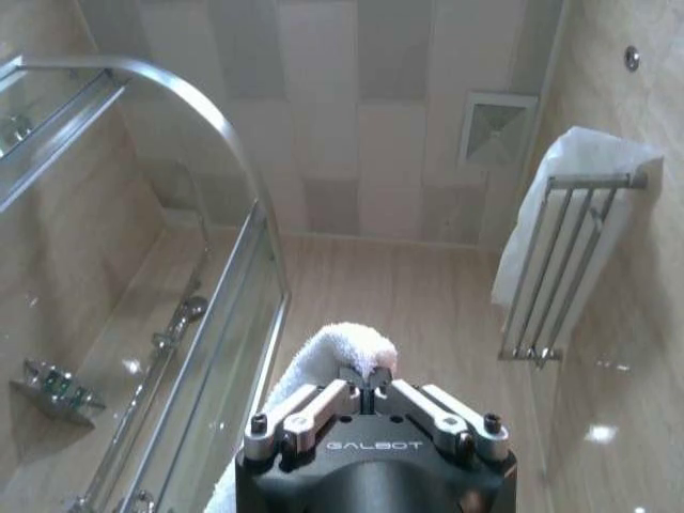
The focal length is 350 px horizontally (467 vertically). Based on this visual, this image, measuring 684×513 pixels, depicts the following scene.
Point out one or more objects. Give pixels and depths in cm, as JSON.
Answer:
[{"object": "towel rail", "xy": [565, 258], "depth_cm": 89.6}]

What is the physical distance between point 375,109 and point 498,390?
1014 millimetres

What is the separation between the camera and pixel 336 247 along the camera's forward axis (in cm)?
187.8

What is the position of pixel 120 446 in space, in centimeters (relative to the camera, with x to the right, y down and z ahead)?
(-89.1, 55.0, 135.8)

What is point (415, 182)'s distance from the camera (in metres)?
1.65

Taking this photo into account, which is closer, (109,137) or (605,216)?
(605,216)

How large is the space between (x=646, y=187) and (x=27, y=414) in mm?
2079

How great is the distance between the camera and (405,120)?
149.4 centimetres

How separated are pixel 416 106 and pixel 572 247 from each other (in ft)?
2.60

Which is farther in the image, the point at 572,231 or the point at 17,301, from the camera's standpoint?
the point at 17,301

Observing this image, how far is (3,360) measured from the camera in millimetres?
1252

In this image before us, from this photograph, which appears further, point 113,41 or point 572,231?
point 113,41

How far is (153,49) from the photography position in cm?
150.2

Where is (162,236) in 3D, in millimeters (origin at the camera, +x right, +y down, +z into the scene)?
(-1060, -103, 2007)

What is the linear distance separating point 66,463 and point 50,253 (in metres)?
0.62

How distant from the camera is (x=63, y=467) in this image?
4.350 feet

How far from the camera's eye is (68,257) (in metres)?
1.47

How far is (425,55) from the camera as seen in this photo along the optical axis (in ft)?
4.42
